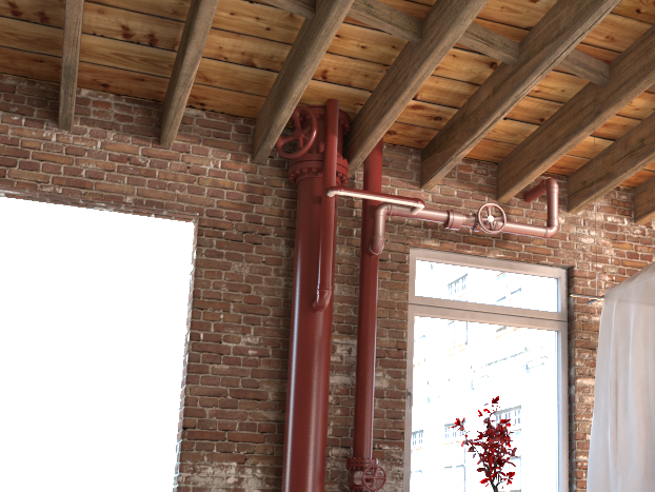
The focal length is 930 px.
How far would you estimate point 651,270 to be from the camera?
4754 mm

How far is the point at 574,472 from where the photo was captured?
6.26 m

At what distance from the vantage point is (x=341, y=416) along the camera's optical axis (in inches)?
232

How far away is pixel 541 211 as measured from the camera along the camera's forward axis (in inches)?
265

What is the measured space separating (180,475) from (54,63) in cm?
251

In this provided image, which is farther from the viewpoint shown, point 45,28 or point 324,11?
point 45,28

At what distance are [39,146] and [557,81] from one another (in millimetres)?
3116

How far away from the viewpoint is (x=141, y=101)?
240 inches

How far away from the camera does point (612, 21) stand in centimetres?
498

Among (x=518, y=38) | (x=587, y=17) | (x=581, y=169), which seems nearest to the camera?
(x=587, y=17)

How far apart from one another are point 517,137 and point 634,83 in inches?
51.0

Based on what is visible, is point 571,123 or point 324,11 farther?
point 571,123

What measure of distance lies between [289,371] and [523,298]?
1.92 m

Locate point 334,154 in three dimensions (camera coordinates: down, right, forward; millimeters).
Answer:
(-561, 46, 5840)

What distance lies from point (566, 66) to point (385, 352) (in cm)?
214

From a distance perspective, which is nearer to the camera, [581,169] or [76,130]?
[76,130]

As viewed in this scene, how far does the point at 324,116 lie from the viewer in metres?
6.01

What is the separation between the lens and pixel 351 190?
570 centimetres

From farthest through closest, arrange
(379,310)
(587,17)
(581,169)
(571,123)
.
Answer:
(581,169) → (379,310) → (571,123) → (587,17)

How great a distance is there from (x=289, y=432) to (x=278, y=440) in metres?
0.24

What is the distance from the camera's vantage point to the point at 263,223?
6.09 metres

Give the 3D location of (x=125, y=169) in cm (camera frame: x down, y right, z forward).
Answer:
(-46, -122, 594)

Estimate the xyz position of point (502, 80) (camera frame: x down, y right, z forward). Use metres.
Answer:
(-0.95, 1.01, 5.38)
